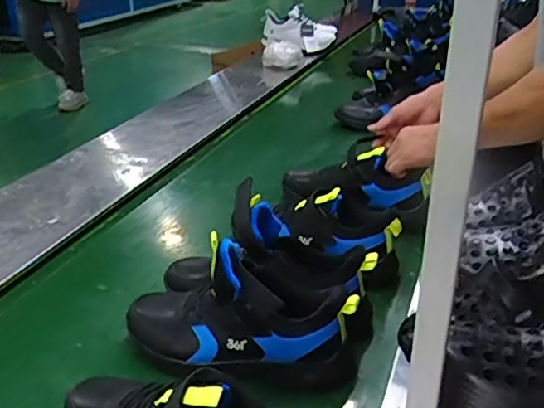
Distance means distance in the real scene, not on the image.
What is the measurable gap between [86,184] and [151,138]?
1.033 ft

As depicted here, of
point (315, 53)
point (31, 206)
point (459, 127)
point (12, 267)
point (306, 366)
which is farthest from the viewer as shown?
point (315, 53)

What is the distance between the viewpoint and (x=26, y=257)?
2.950 feet

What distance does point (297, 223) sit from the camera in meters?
0.889

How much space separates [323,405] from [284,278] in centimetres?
15.4

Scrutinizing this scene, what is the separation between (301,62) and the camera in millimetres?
2093

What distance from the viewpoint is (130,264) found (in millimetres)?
898

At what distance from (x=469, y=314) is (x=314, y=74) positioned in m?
1.902

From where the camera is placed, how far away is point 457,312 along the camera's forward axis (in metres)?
0.536

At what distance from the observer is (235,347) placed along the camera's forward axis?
0.670 metres

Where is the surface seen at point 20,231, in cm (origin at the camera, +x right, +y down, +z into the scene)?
(-41.9, 4.6, 95.2)

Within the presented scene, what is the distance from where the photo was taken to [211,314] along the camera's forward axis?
672 millimetres

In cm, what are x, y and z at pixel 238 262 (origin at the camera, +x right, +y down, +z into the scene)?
(-3.9, 6.8, 66.9)

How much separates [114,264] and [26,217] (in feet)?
0.711

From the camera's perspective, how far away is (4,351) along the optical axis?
748mm

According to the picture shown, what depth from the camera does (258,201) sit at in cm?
74.9

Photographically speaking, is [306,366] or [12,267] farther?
[12,267]

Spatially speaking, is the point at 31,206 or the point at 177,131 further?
the point at 177,131

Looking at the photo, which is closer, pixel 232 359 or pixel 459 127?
pixel 459 127

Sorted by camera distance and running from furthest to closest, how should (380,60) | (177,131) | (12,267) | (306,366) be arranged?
(380,60)
(177,131)
(12,267)
(306,366)

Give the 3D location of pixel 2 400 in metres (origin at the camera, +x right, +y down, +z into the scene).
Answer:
(-0.319, 0.233, 0.676)

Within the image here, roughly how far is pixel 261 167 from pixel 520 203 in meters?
0.761

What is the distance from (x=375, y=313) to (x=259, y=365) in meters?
0.214
